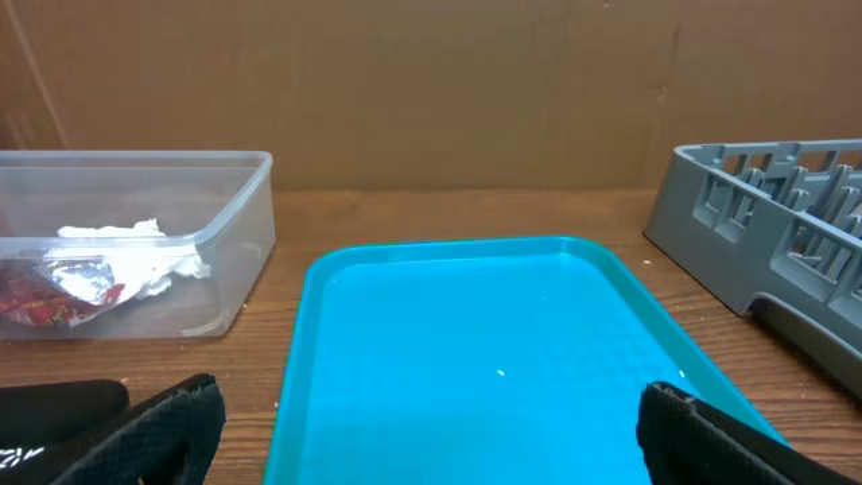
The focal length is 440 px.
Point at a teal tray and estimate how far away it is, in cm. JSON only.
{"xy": [482, 348], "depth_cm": 34.5}
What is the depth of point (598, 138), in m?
0.601
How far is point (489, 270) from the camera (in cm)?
44.0
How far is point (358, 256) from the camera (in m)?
0.443
